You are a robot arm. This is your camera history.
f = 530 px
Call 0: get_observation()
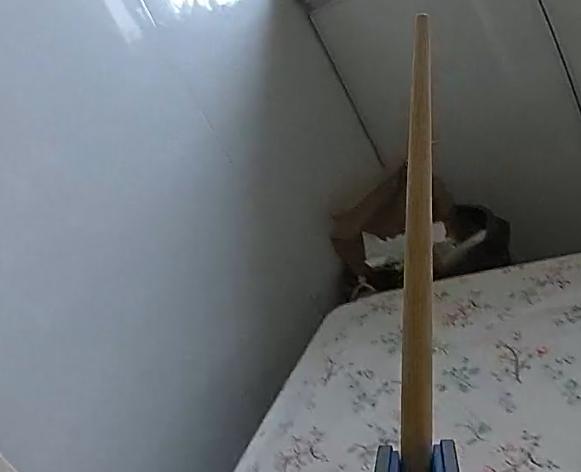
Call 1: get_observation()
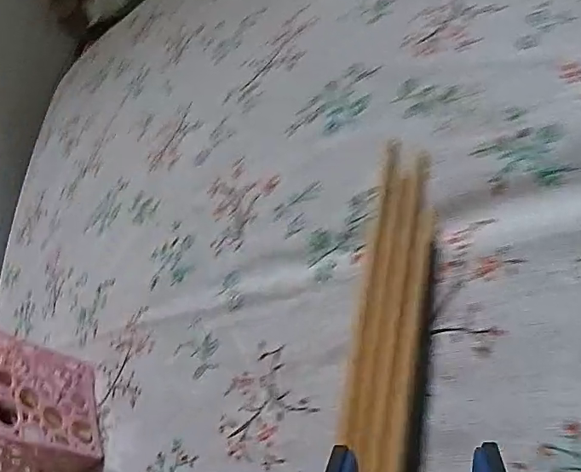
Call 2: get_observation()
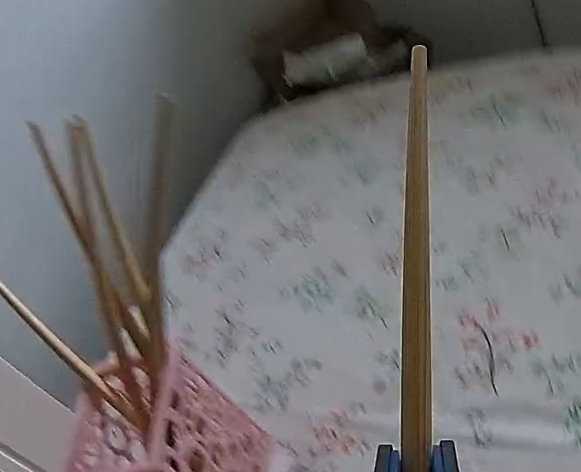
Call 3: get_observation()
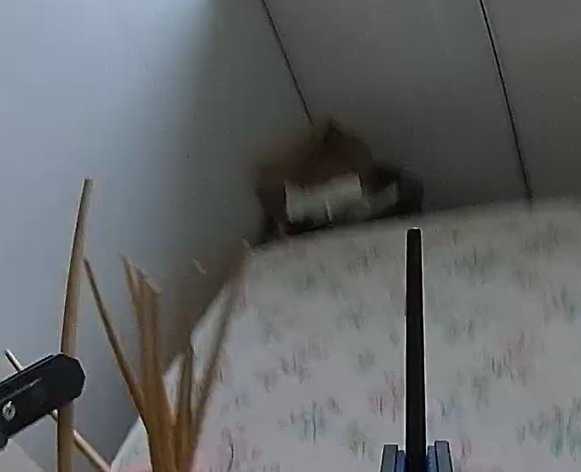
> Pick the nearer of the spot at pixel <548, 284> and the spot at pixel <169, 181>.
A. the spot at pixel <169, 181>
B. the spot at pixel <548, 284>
B. the spot at pixel <548, 284>
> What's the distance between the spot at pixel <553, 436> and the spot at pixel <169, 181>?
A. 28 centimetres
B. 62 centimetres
B. 62 centimetres
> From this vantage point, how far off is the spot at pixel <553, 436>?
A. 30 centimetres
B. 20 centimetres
A. 30 centimetres
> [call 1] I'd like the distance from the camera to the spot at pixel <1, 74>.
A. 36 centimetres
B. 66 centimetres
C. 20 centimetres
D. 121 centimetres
B. 66 centimetres
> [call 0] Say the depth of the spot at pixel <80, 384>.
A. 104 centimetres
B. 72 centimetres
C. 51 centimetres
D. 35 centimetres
C. 51 centimetres
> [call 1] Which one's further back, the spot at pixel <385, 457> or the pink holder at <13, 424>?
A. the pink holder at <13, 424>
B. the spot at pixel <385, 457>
A. the pink holder at <13, 424>
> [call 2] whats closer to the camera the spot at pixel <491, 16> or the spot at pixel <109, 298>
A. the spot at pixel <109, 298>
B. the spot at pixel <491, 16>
A. the spot at pixel <109, 298>
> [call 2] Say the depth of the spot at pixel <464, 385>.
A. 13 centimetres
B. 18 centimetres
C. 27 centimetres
C. 27 centimetres
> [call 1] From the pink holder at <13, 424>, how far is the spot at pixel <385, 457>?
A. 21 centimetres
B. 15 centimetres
A. 21 centimetres
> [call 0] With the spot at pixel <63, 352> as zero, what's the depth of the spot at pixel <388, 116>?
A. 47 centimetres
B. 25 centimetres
A. 47 centimetres
